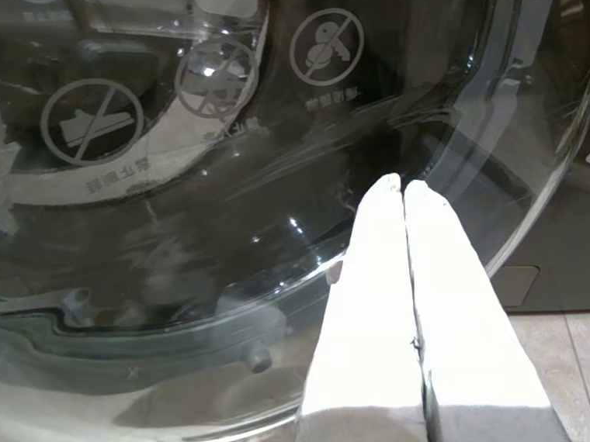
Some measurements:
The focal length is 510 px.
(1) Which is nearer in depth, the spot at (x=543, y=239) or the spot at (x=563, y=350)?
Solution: The spot at (x=543, y=239)
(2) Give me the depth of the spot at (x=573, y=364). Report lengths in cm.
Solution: About 75 cm
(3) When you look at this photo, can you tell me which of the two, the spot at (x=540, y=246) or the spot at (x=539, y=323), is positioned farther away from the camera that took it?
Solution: The spot at (x=539, y=323)
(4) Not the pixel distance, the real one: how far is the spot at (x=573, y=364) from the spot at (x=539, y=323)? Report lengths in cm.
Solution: About 8 cm
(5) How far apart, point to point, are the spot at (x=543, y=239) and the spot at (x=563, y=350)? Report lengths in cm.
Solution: About 23 cm
